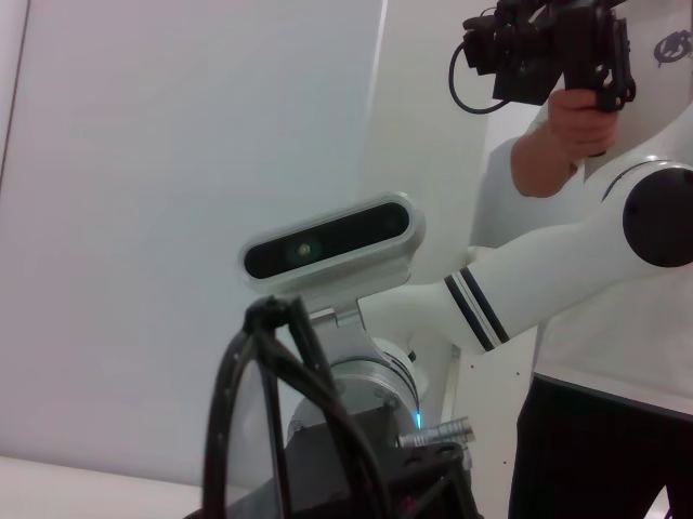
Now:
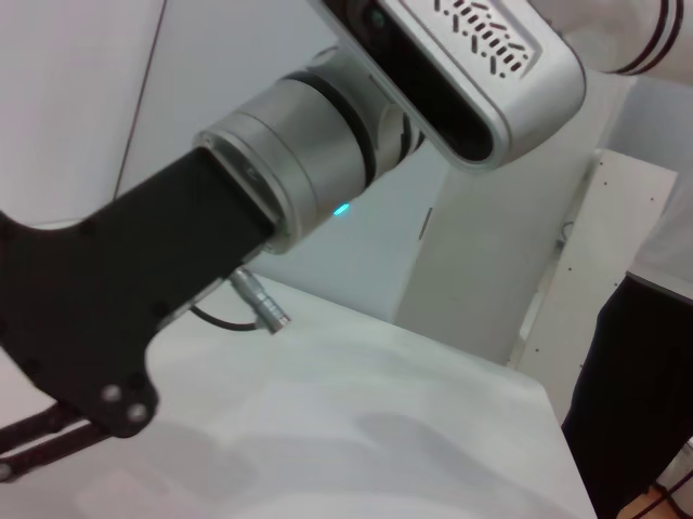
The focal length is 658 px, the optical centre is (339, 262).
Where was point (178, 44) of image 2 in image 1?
[18, 236]
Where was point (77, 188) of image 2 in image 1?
out of view
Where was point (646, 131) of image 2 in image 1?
[508, 215]
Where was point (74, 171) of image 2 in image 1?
out of view
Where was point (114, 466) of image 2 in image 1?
out of view
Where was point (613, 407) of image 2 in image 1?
out of view
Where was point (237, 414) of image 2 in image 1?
out of view
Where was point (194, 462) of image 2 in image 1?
out of view
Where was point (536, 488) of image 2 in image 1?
out of view
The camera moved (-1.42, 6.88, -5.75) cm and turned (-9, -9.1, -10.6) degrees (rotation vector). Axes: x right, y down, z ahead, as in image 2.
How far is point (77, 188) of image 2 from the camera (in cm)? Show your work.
Same point in image 1: out of view, so can't triangulate
Depth by eye: about 77.9 cm
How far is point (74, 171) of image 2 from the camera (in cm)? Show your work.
Same point in image 1: out of view, so can't triangulate
Depth by eye: about 76.0 cm
